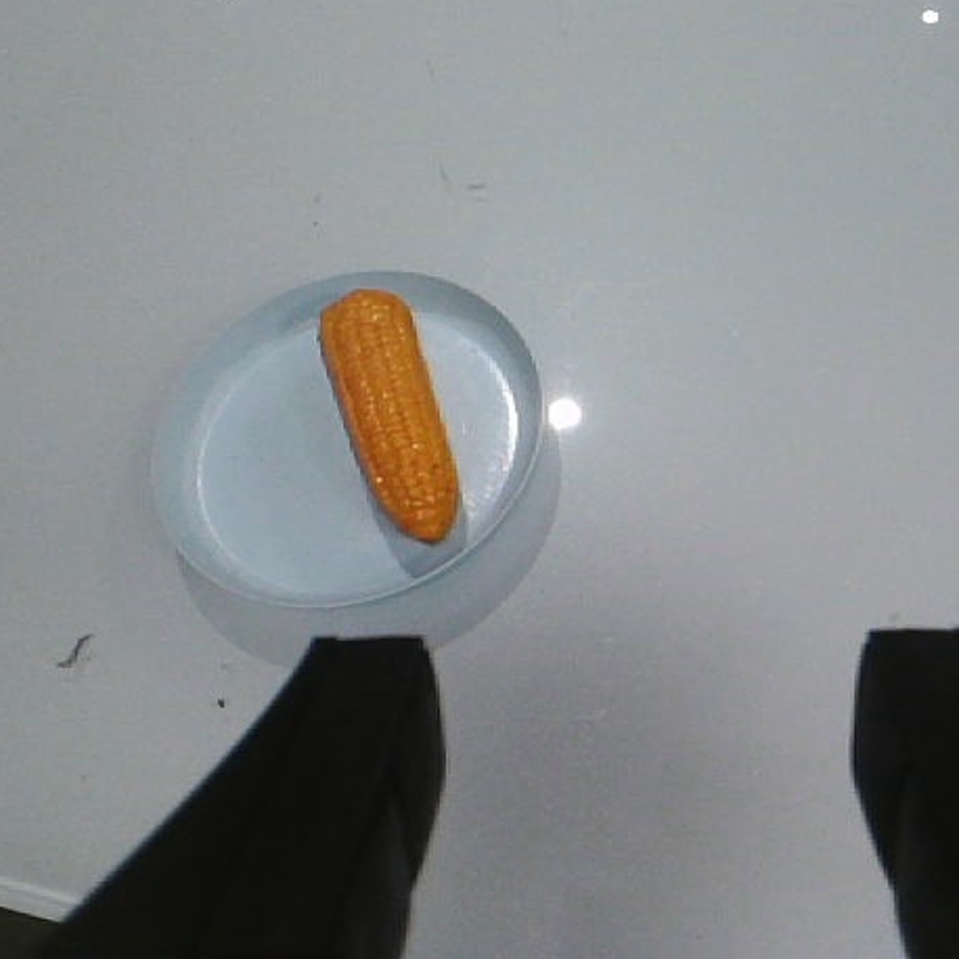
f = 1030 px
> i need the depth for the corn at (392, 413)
45.8 cm.
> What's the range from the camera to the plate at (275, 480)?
49.2 cm.
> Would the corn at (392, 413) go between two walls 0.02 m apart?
No.
